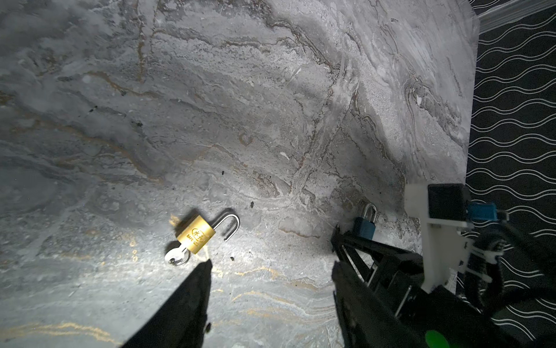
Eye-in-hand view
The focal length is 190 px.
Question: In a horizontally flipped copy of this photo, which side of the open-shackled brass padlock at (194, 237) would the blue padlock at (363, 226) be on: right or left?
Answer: left

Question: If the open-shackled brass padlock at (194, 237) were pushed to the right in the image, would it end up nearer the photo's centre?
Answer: yes

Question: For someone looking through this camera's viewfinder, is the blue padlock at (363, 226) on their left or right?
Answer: right

